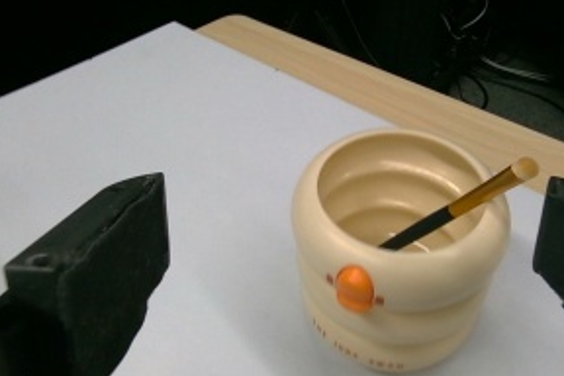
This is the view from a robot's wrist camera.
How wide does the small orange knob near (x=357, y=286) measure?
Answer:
1.6 cm
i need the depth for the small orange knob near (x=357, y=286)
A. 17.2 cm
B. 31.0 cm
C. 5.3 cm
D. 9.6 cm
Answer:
A
